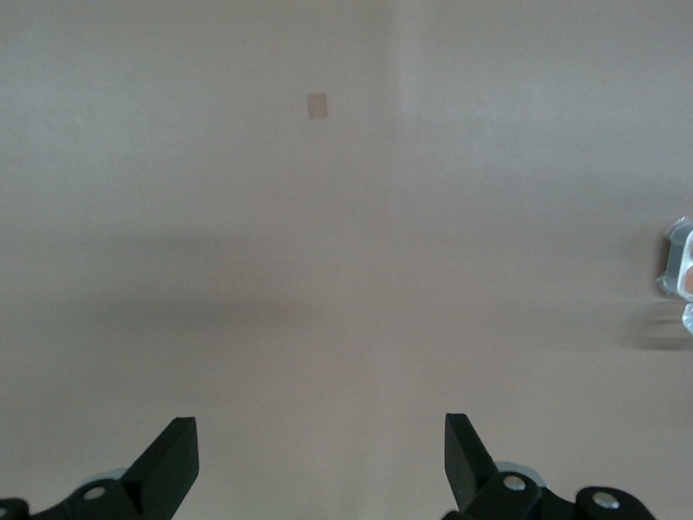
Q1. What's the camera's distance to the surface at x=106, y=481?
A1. 11.0 cm.

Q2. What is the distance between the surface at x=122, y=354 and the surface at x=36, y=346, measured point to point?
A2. 11.8 cm.

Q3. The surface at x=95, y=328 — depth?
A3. 56.9 cm.

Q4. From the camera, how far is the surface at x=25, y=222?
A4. 53.6 cm.

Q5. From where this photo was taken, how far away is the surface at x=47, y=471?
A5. 61.6 cm.

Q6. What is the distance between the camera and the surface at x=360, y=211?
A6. 54.0 cm.

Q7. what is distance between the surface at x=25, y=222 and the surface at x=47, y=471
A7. 37.0 cm.

